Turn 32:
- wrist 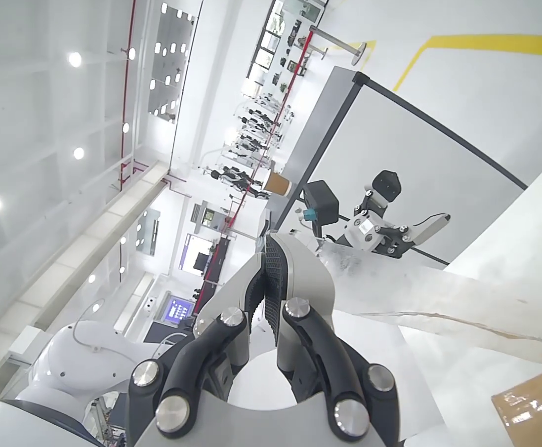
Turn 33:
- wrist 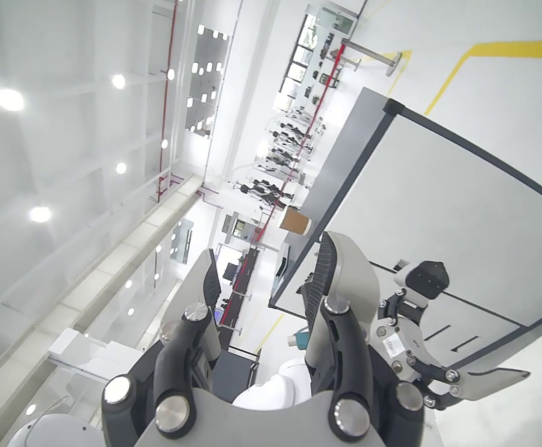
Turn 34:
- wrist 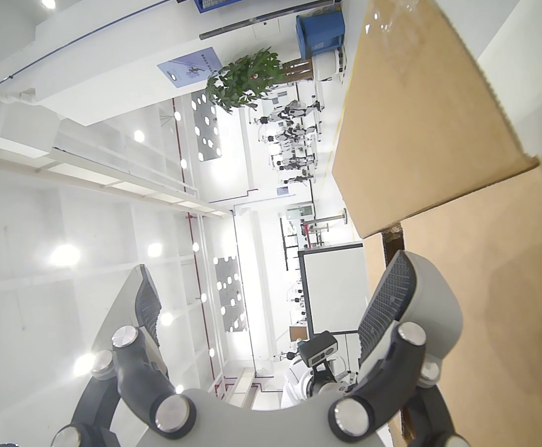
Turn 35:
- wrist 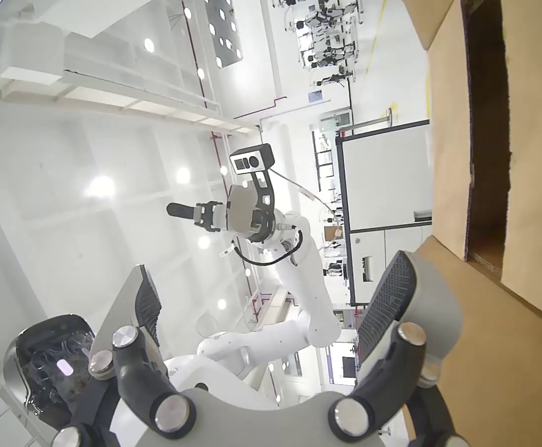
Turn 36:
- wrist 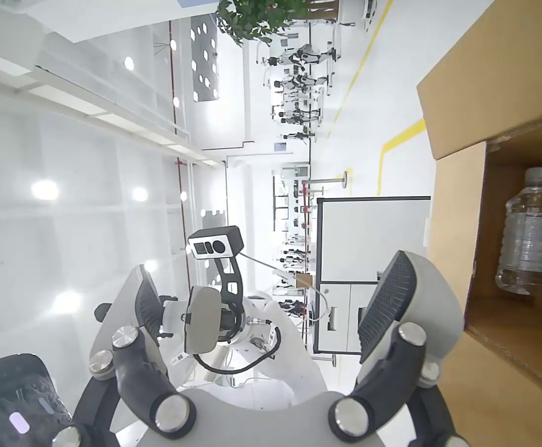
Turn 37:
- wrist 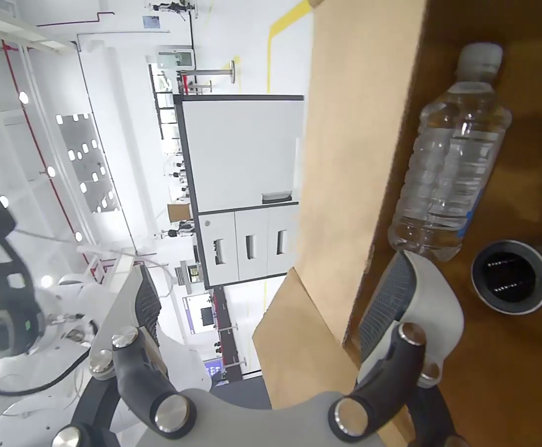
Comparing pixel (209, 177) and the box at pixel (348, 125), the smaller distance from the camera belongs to the box at pixel (348, 125).
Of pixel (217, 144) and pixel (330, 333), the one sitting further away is pixel (217, 144).
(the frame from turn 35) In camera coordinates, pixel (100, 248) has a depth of 404.1 centimeters.
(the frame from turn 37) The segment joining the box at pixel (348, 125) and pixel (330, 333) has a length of 16.5 centimeters.
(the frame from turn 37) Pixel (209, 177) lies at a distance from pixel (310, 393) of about 69.8 centimeters.
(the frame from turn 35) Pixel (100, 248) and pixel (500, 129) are 501.3 centimeters apart.
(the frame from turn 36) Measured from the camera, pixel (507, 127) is 24.8 centimeters away.
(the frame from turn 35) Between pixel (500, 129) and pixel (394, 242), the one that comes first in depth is pixel (500, 129).
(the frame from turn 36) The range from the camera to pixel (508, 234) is 35.2 centimeters.
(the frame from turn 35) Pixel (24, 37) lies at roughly 270.9 centimeters from the camera.
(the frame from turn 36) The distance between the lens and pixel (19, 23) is 259.1 centimeters.
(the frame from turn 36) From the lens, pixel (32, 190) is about 339.9 centimeters away.
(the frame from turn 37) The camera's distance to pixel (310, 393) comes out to 19.7 centimeters.
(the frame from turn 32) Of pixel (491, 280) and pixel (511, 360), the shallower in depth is pixel (511, 360).
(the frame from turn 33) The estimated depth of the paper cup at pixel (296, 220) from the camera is 73.3 centimeters.
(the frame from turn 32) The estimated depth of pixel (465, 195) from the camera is 74.4 centimeters.
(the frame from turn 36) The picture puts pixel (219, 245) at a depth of 30.8 centimeters.
